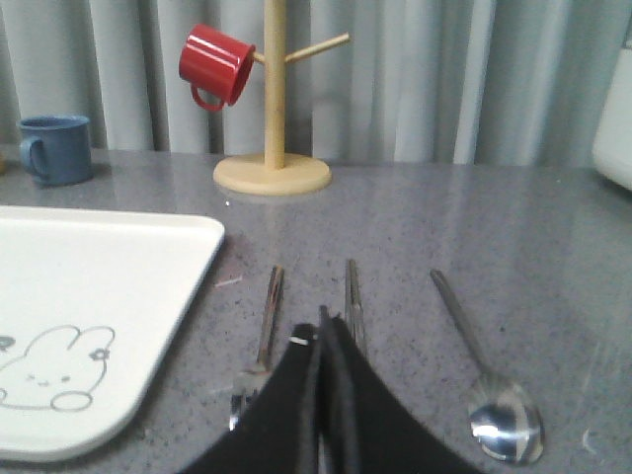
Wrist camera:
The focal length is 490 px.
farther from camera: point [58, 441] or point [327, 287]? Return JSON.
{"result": "point [327, 287]"}
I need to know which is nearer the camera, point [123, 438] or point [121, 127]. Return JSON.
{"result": "point [123, 438]"}
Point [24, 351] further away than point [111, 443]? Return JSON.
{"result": true}
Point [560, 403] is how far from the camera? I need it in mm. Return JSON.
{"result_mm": 265}
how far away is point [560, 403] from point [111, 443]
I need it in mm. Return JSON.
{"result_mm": 232}
